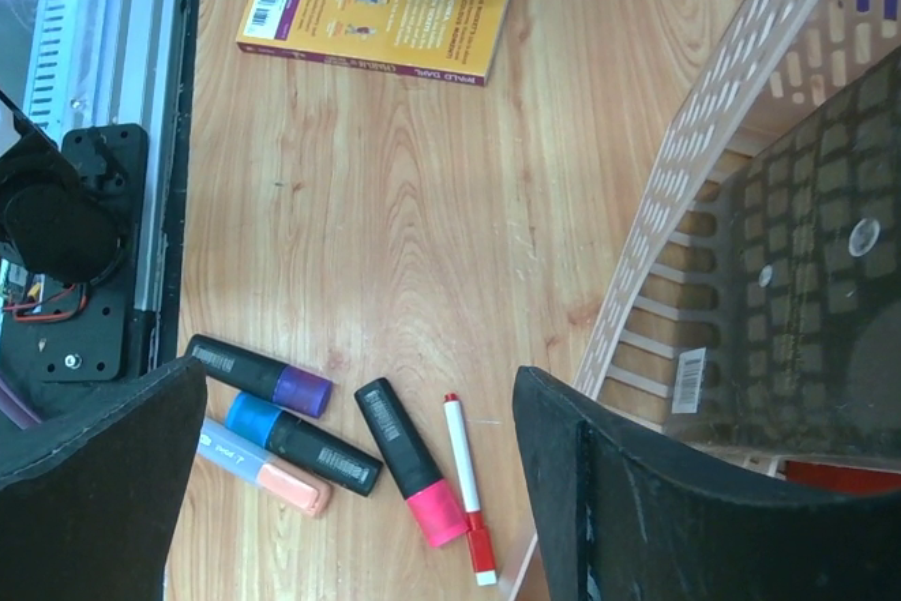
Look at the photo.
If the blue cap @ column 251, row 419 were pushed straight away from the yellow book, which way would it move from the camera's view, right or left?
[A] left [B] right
[A]

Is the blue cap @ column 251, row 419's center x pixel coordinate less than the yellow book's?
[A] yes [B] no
[A]

